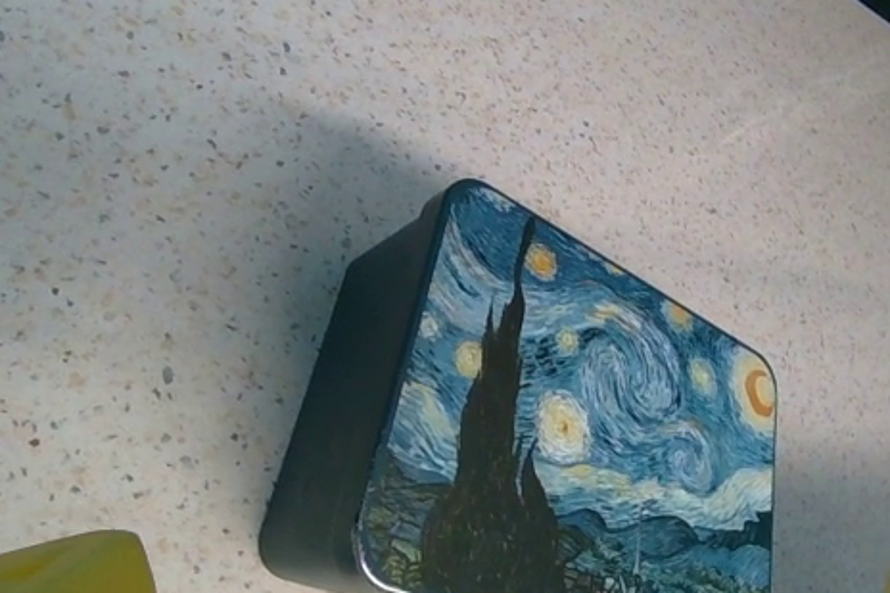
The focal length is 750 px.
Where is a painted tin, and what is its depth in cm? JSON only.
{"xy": [564, 434], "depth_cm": 23.7}
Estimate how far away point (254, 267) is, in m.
0.268
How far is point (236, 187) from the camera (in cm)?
27.2
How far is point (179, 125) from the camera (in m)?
0.265
